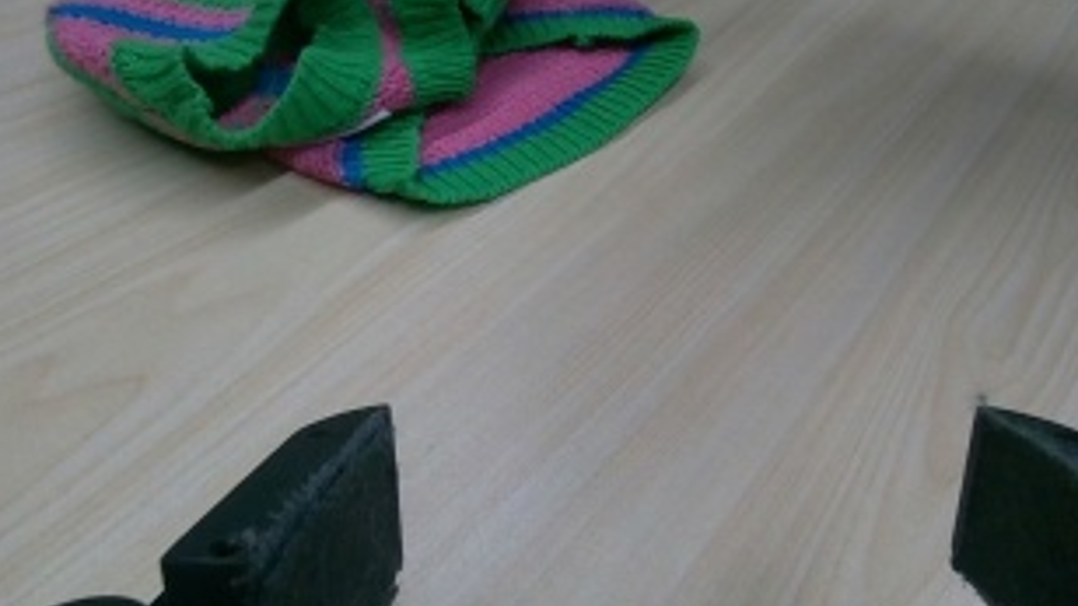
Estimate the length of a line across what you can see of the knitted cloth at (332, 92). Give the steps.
Actual size ~ 17.8 cm
Edges: (99, 92), (663, 92)
Size in the image = 663 - 99 = 564 px
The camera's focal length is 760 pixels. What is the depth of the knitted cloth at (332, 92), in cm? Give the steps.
Distance = focal length * actual size / size in the image = 760 * 17.8 / 564 = 24.0 cm
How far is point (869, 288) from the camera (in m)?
0.229
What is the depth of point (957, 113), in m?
0.299
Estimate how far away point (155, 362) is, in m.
0.184
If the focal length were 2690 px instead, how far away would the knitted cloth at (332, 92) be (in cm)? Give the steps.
Distance = focal length * actual size / size in the image = 2690 * 17.8 / 564 = 84.9 cm
